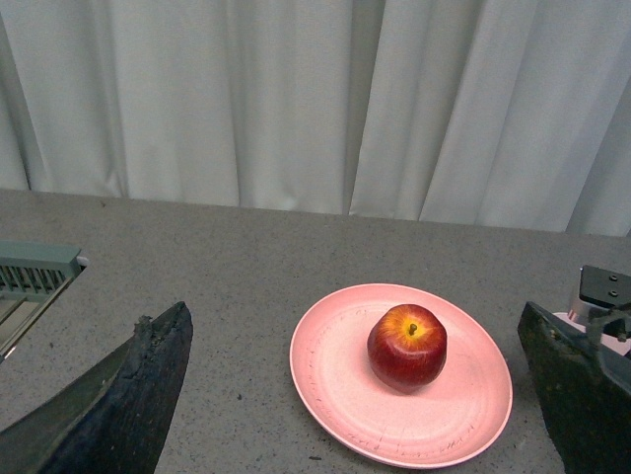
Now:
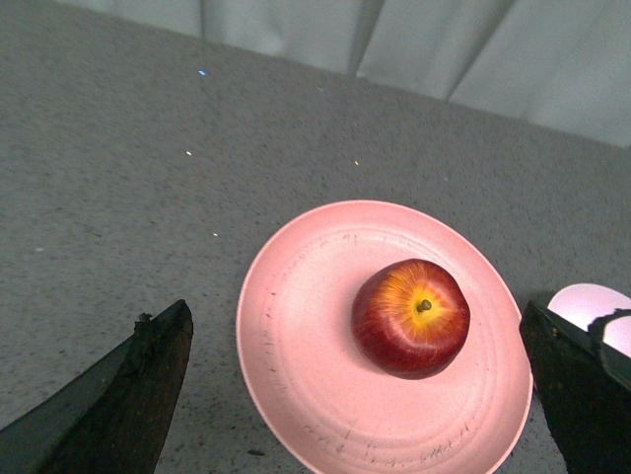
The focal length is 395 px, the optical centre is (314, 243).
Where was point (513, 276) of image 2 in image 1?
[490, 326]
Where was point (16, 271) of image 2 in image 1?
hidden
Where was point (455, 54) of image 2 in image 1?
[414, 189]
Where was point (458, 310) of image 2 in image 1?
[436, 327]
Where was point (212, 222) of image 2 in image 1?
[263, 315]
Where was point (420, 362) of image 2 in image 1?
[417, 364]
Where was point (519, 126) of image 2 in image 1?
[476, 229]
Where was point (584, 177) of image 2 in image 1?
[534, 255]
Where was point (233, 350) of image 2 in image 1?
[289, 391]
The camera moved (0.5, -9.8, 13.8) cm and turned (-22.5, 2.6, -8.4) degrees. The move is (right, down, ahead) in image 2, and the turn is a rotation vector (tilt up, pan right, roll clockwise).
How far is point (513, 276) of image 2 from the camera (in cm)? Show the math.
In image 1: (490, 326)
Lens distortion: small
Without the rotation = (490, 326) rotated by (22.5, -2.6, 8.4) degrees = (464, 192)
Disparity in y = 192 - 276 = -84 px
Pixels from centre = 192 - 243 = -51 px
Depth = (focal length * move down - pixels from centre * move ahead) / disparity = (395 * (-9.8) - (-51) * 13.8) / (-84) = (-3871 - (-703.8)) / (-84) = -3167.2 / (-84) = 37.7 cm
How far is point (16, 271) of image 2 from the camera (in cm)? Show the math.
In image 1: hidden, so can't triangulate
Depth by eye: about 29.3 cm
